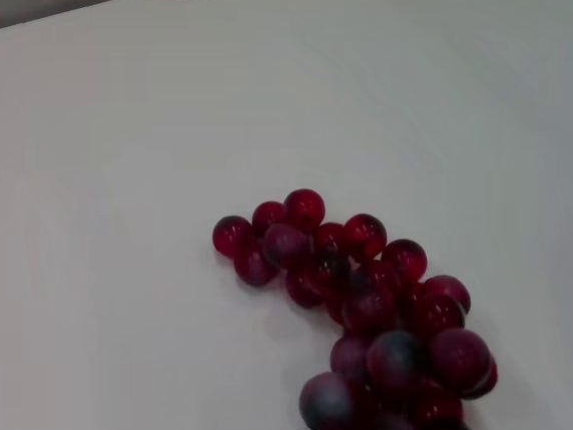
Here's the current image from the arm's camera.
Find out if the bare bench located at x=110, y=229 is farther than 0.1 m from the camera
yes
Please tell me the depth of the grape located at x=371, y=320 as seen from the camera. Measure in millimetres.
230 mm
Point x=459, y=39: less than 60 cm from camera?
yes
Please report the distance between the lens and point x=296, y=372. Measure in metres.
0.253 m
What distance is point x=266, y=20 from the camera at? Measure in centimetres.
45.4 cm
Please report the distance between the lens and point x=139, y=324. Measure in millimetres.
274 mm
